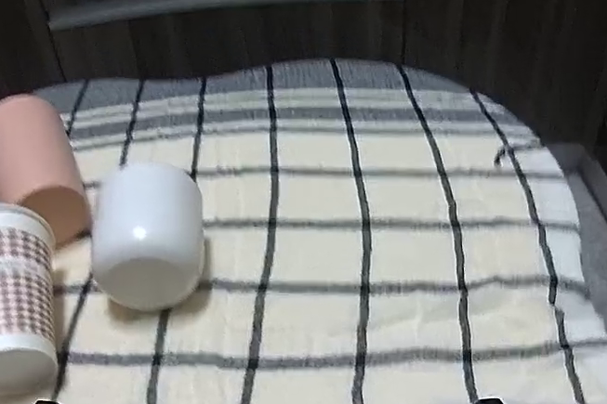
Suppose the pink cup at (28,164) got nudged directly away from the white cup at (147,218). Would it move to the left or right in the image? Return JSON.

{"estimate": "left"}

If someone said the white cup at (147,218) is to the right of the pink cup at (28,164) in this photo, would they be right? Return JSON.

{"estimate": "yes"}

